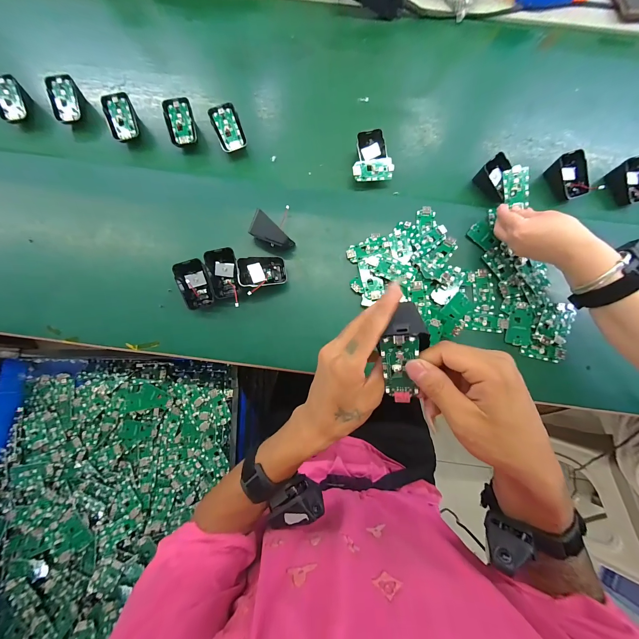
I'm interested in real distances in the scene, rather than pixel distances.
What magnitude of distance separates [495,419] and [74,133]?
0.74 metres

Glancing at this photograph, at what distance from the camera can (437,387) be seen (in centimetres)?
22.0

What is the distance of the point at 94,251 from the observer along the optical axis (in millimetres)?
423

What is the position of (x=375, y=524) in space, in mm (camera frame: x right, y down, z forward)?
(66, 241, 323)

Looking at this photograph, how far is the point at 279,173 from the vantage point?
1.527ft

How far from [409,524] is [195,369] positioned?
1.380 ft

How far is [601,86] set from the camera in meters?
0.51

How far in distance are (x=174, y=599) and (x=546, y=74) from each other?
0.96 metres

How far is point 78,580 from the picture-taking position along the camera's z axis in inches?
18.49

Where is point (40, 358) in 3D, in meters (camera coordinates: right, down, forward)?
(-0.525, 0.074, 0.518)

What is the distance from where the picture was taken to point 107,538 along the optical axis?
0.47 meters

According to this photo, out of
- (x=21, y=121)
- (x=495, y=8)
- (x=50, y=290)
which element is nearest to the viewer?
(x=50, y=290)

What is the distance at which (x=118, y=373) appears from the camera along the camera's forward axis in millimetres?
506

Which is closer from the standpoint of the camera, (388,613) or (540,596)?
(388,613)

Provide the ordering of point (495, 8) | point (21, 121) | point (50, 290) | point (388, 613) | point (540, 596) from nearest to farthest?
point (388, 613) < point (540, 596) < point (50, 290) < point (21, 121) < point (495, 8)

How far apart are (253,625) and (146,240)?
47.4cm

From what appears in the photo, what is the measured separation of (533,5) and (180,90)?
2.282 ft

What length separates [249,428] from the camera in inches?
21.67

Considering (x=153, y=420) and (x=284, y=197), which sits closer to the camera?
(x=284, y=197)

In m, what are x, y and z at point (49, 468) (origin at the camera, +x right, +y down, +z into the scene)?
(-0.471, 0.260, 0.480)

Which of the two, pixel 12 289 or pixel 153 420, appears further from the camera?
pixel 153 420

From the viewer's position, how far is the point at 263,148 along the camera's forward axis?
0.47 metres

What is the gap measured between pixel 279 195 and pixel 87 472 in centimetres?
59.0
